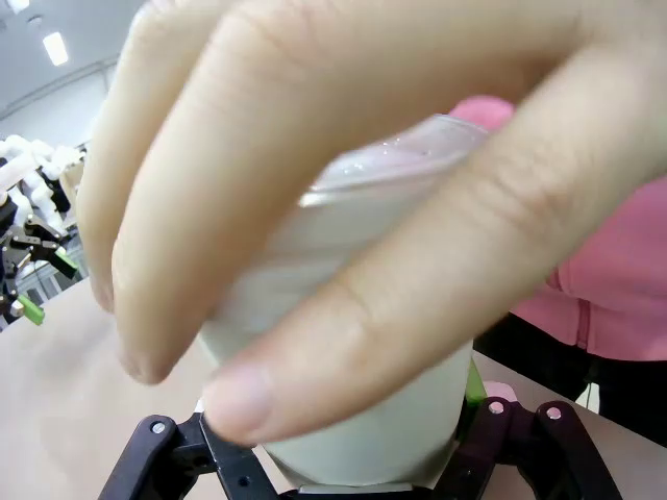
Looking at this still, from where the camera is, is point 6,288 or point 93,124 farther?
point 93,124

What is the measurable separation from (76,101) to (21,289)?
15.079ft

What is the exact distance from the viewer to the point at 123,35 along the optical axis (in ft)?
12.744

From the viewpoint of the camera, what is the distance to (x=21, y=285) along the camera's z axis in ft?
4.950

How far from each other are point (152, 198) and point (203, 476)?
248 millimetres

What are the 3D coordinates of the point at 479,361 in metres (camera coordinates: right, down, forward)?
(0.106, 0.076, 0.257)

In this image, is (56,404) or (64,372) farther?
(64,372)

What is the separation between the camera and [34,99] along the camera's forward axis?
412.6 cm

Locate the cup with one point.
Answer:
(370,411)

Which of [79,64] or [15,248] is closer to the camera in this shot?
[15,248]

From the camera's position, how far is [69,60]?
3.775m

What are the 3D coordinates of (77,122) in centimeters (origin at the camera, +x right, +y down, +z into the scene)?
(-394.6, -209.3, 462.5)

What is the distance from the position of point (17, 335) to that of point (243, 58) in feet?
2.679

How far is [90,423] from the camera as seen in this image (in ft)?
0.977

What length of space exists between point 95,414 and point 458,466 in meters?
0.375

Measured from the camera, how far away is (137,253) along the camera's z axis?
0.054 metres

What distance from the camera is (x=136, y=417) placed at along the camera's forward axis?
297mm

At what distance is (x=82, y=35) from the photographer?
10.285 ft
